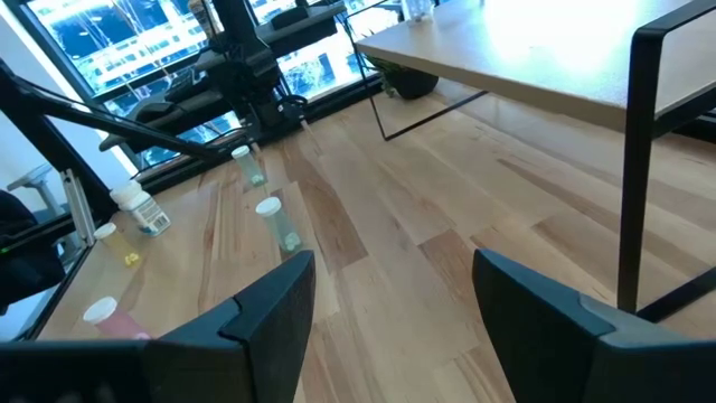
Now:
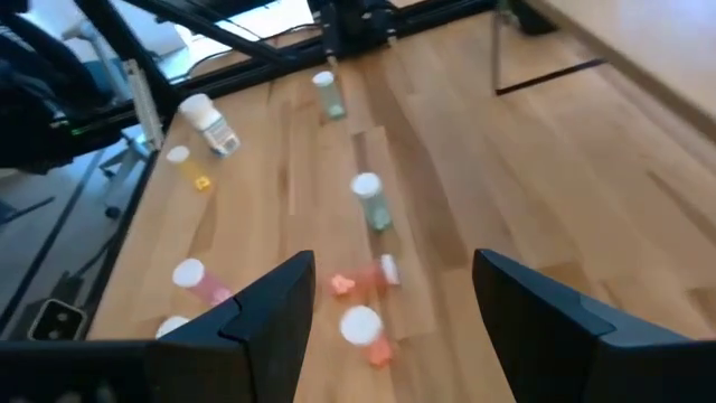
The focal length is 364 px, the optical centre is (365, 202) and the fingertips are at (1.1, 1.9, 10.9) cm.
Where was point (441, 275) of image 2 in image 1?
[342, 269]
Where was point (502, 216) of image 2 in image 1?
[393, 215]
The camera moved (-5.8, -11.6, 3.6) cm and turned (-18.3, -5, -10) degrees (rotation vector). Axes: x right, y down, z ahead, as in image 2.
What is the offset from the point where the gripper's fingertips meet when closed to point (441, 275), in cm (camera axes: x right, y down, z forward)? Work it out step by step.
Same point in image 1: (342, 269)
Lens distortion: small
Corrected for the turn = (342, 269) rotated by (18.3, 5, 10) degrees = (373, 150)
Parallax in y = 150 - 275 = -125 px
Pixels from centre = 150 - 202 = -52 px
Depth = (focal length * move down - pixels from centre * move ahead) / parallax = (364 * (-11.6) - (-52) * 3.6) / (-125) = (-4222.4 - (-187.2)) / (-125) = -4035.2 / (-125) = 32.3 cm
Right of the camera = (x - centre x) * depth / focal length = (441 - 365) * 32.3 / 364 = 6.7 cm
Down from the camera = (y - centre y) * depth / focal length = (275 - 202) * 32.3 / 364 = 6.5 cm
Offset = (right, down, depth) - fingertips = (6.7, 6.5, 32.3) - (1.1, 1.9, 10.9) = (5.6, 4.6, 21.4) cm
Is that point where the fingertips would close? no
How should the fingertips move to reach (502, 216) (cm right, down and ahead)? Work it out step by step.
Same point in image 1: (393, 215)
Lens distortion: small
Corrected for the turn = (393, 215) rotated by (18.3, 5, 10) degrees = (435, 104)
Parallax in y = 104 - 216 = -112 px
Pixels from centre = 104 - 202 = -98 px
Depth = (focal length * move down - pixels from centre * move ahead) / parallax = (364 * (-11.6) - (-98) * 3.6) / (-112) = (-4222.4 - (-352.8)) / (-112) = -3869.6 / (-112) = 34.5 cm
Right of the camera = (x - centre x) * depth / focal length = (502 - 365) * 34.5 / 364 = 13.0 cm
Down from the camera = (y - centre y) * depth / focal length = (216 - 202) * 34.5 / 364 = 1.3 cm
Offset = (right, down, depth) - fingertips = (13.0, 1.3, 34.5) - (1.1, 1.9, 10.9) = (11.9, -0.6, 23.6) cm
Is that point where the fingertips would close? no
